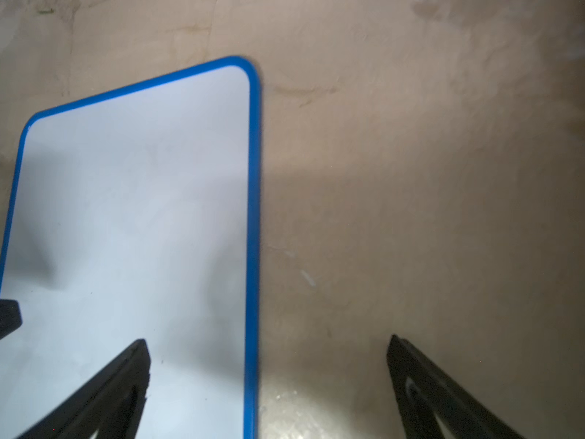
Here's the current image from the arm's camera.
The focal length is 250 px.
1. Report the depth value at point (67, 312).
around 152 millimeters
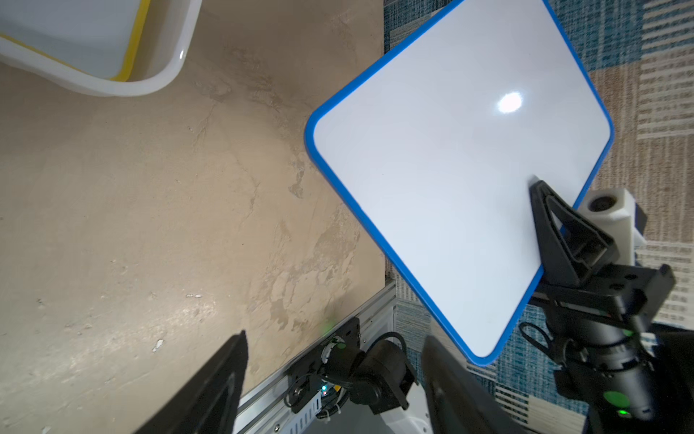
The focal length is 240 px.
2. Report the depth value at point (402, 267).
around 155 millimeters
